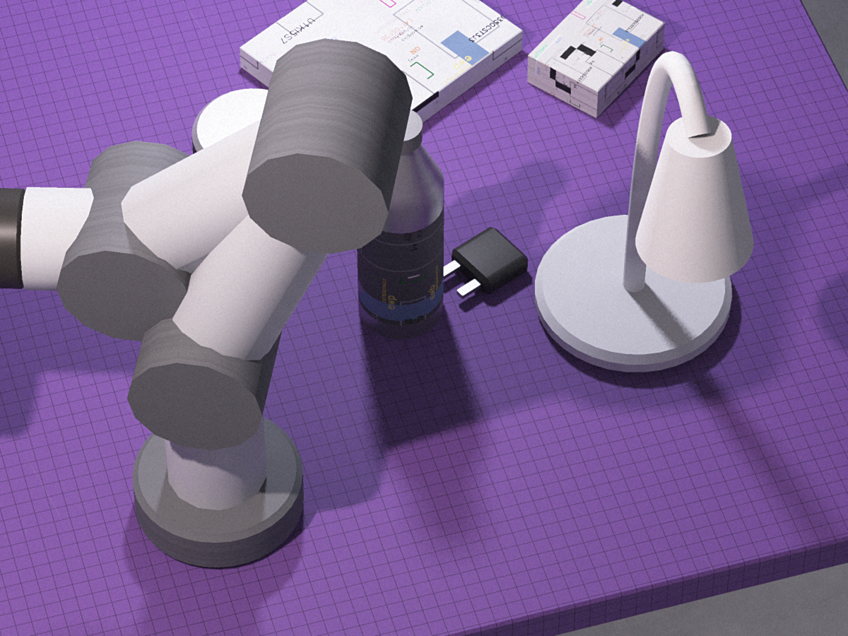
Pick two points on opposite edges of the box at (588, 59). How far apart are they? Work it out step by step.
Actual size ≈ 9.2 cm
Edge pixels: (554, 95), (637, 8)
Size in pixels = sqrt((637 - 554)^2 + (95 - 8)^2) = 120 px
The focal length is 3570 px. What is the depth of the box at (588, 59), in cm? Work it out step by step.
Depth = focal length * actual size / size in pixels = 3570 * 9.2 / 120 = 273.7 cm
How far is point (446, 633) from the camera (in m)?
2.30
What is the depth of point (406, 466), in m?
2.38
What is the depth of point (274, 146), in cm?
203.3
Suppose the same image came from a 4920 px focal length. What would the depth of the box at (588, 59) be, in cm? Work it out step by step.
Depth = focal length * actual size / size in pixels = 4920 * 9.2 / 120 = 377.2 cm
